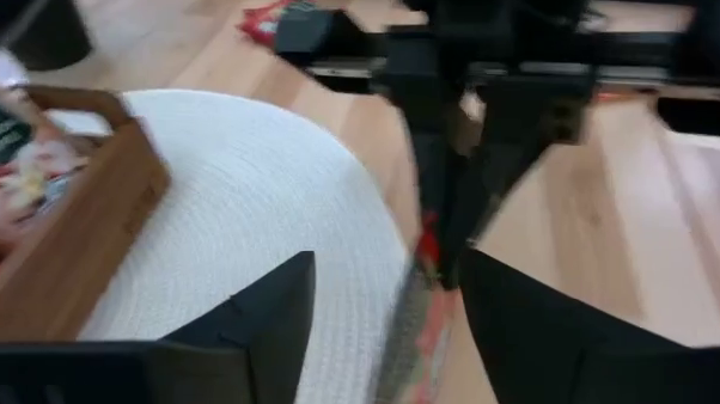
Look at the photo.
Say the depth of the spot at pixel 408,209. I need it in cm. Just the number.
23.3

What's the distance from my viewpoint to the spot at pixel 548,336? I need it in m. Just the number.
0.066

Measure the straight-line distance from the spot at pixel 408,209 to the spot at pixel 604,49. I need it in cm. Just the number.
13.1

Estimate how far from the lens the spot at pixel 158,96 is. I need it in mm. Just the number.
306

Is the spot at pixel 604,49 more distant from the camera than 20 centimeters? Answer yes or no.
No.

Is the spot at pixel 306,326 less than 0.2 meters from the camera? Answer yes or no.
Yes.

